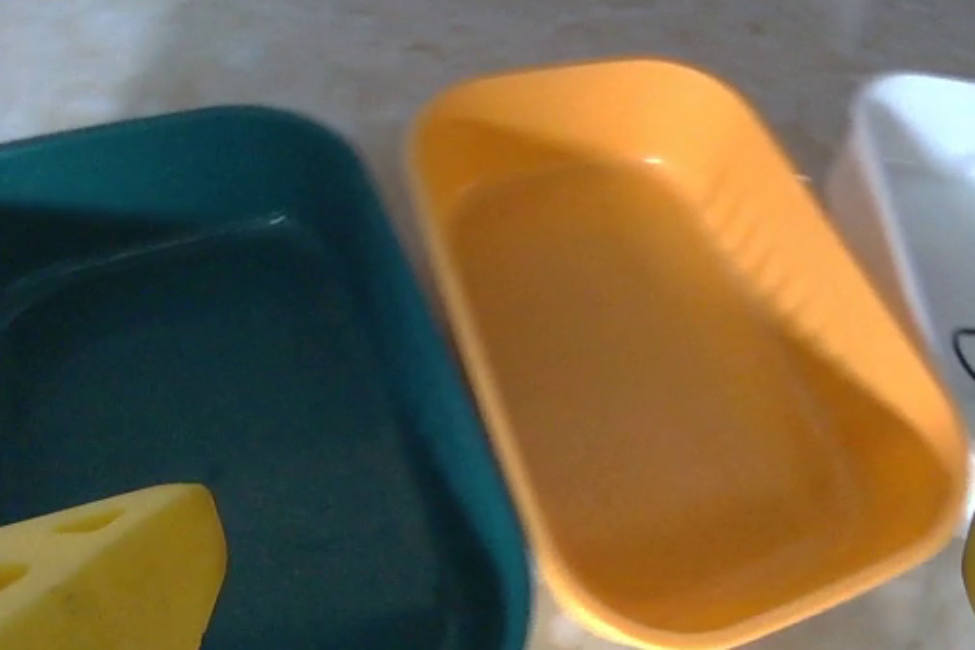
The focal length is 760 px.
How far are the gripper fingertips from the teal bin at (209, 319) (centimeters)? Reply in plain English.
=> Measured from the fingertips, the teal bin at (209, 319) is 26.4 cm away.
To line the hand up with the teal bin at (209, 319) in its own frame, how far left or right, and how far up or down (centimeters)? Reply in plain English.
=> The alignment correction needed for the teal bin at (209, 319) in the gripper frame is 15.7 cm to the left and 8.7 cm down.
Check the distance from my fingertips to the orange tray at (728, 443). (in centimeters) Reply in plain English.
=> From the fingertips, the distance to the orange tray at (728, 443) comes to 23.8 cm.
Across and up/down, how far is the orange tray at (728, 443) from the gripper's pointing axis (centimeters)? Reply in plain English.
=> The alignment correction needed for the orange tray at (728, 443) in the end effector's frame is 5.8 cm to the right and 14.1 cm down.
